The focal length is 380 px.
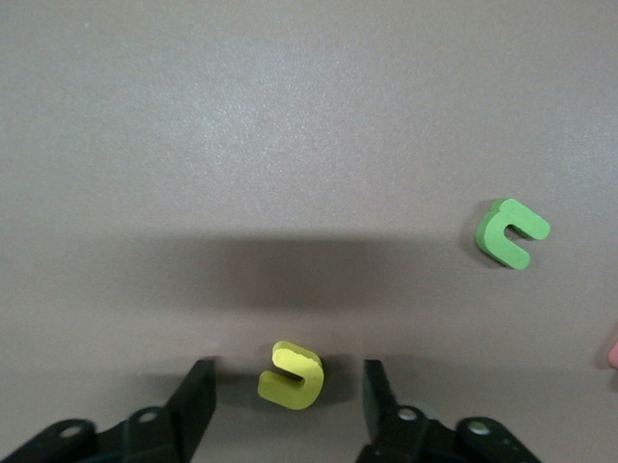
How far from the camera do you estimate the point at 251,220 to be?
150 millimetres

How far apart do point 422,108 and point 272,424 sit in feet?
0.479

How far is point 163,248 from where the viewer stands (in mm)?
149

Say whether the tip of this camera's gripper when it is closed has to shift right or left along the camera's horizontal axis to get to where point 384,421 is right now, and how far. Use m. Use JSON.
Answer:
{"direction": "right", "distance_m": 0.032}

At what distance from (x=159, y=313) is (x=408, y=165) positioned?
0.118 m

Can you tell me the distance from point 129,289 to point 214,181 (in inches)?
2.19

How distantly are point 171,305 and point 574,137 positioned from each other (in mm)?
179

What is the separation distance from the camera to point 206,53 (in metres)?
0.142

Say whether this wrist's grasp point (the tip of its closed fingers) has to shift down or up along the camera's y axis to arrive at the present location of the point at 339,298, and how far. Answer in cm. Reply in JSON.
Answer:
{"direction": "up", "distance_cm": 3.6}

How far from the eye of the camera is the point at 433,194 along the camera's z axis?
153 millimetres

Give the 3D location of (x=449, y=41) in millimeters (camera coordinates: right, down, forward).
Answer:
(54, -77, 147)

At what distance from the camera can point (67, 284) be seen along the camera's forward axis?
148 millimetres

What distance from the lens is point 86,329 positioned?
0.151 metres

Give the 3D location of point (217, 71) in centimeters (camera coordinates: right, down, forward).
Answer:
(-3.6, -6.3, 14.3)

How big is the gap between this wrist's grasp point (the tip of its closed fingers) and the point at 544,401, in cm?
11.5

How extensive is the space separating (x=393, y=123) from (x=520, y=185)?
6.0cm

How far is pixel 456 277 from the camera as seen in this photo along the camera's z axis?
0.157 meters

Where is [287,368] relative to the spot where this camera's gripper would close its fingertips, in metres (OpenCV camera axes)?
(0.000, -0.008, -0.013)

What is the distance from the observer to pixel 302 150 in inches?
5.82

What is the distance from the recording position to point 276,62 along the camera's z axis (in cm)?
14.4

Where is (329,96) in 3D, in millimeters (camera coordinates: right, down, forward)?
(7, -54, 146)

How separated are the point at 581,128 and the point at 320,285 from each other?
0.126 m
